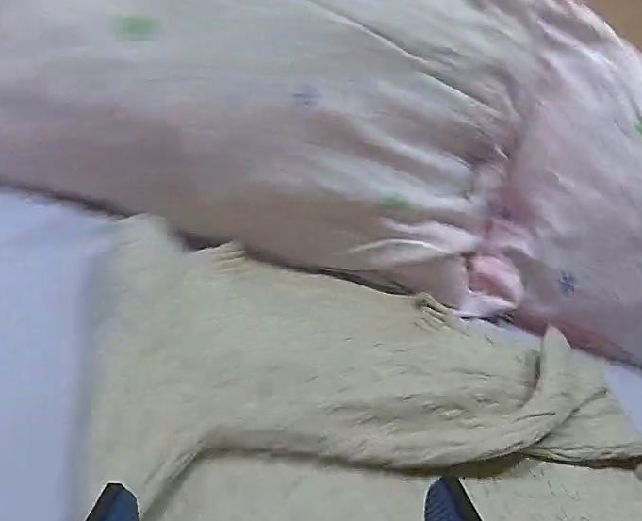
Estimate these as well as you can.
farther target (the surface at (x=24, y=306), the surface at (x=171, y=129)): The surface at (x=171, y=129)
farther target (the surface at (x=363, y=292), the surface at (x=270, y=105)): The surface at (x=363, y=292)
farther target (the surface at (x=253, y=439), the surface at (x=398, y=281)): The surface at (x=398, y=281)
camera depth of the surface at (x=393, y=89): 0.465m
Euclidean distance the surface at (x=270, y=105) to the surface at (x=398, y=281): 0.195m
